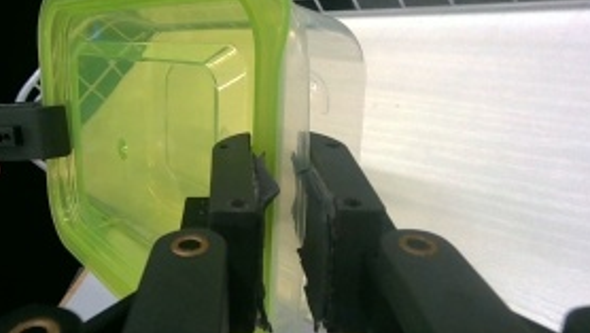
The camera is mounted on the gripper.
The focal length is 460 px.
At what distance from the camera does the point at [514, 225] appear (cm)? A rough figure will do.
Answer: 34 centimeters.
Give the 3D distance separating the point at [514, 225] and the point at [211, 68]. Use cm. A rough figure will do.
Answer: 26 centimeters.
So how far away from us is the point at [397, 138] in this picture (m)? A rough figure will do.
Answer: 0.41 meters.
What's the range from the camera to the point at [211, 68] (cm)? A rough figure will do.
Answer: 18 centimeters.
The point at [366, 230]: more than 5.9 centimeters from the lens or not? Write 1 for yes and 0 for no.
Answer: 1
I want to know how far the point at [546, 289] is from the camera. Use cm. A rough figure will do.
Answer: 31 centimeters.
